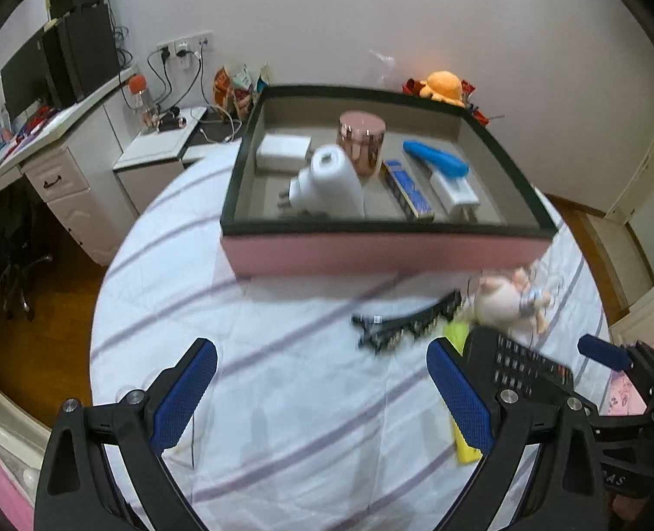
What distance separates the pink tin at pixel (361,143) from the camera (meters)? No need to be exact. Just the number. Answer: 0.23
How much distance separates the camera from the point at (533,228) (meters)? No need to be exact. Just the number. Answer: 0.17
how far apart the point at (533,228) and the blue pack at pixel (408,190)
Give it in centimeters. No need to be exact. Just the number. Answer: 12
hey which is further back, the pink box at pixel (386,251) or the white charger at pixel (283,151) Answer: white charger
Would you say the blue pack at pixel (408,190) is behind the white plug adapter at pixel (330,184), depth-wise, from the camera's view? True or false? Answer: True.
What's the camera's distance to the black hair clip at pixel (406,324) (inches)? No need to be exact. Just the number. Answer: 7
